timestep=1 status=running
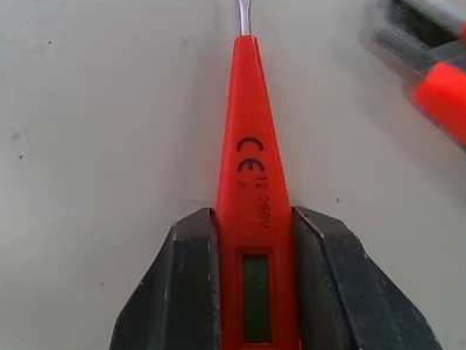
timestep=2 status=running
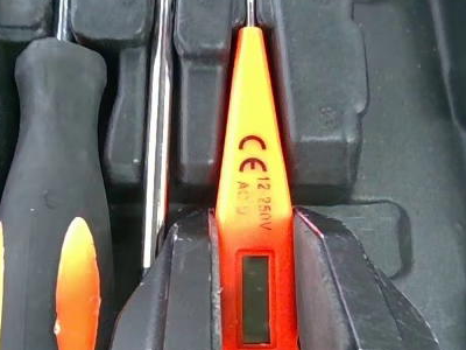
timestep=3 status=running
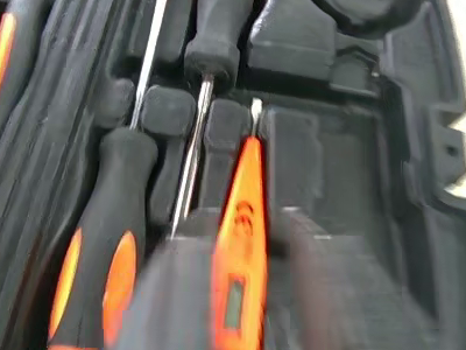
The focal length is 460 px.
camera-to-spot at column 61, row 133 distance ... 14.6 centimeters.
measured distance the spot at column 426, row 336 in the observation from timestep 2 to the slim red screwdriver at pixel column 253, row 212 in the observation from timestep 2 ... 4.0 centimeters.
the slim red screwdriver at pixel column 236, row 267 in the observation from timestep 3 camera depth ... 13.9 centimeters.
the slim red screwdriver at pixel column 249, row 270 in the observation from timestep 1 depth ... 8.7 centimeters.
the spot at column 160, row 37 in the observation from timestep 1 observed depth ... 11.2 centimeters.
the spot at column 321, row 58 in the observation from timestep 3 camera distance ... 18.7 centimeters.
